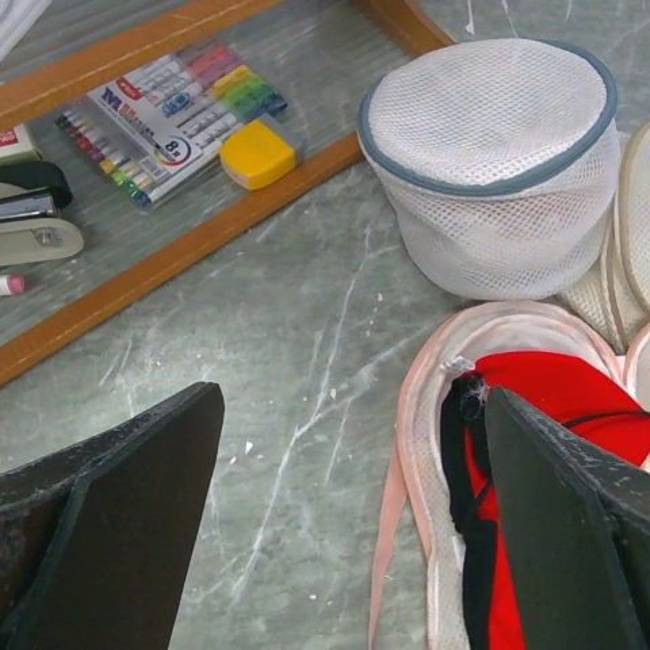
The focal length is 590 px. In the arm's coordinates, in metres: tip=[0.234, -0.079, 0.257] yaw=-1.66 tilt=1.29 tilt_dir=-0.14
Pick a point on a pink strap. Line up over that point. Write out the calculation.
Pink strap: at (397, 486)
Where the gripper would land: (299, 504)
Error right in the image: about 0.064 m
Error up in the image: about 0.013 m
Image right, in the arm's axes = (cos(yaw), sin(yaw)) = (cos(-1.66), sin(-1.66)) = (-0.089, -0.996)
Image up, in the arm's axes = (-sin(yaw), cos(yaw)) = (0.996, -0.089)
Move = error right * image right + error up * image up = 0.064 * (-0.089, -0.996) + 0.013 * (0.996, -0.089) = (0.007, -0.065) m
New position = tip + move = (0.234, -0.079) + (0.007, -0.065) = (0.241, -0.144) m
Length of the move = sqrt(0.007^2 + (-0.065)^2) = 0.065 m
Lined up to begin with (within 0.02 m)? 0.065 >= 0.02, so no
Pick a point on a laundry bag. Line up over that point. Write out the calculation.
Laundry bag: at (488, 136)
Where the gripper would land: (299, 504)
Error right in the image: about 0.100 m
Error up in the image: about 0.216 m
Image right, in the arm's axes = (cos(yaw), sin(yaw)) = (cos(-1.66), sin(-1.66)) = (-0.089, -0.996)
Image up, in the arm's axes = (-sin(yaw), cos(yaw)) = (0.996, -0.089)
Move = error right * image right + error up * image up = 0.100 * (-0.089, -0.996) + 0.216 * (0.996, -0.089) = (0.206, -0.119) m
New position = tip + move = (0.234, -0.079) + (0.206, -0.119) = (0.440, -0.198) m
Length of the move = sqrt(0.206^2 + (-0.119)^2) = 0.238 m
Lined up to begin with (within 0.02 m)? 0.238 >= 0.02, so no
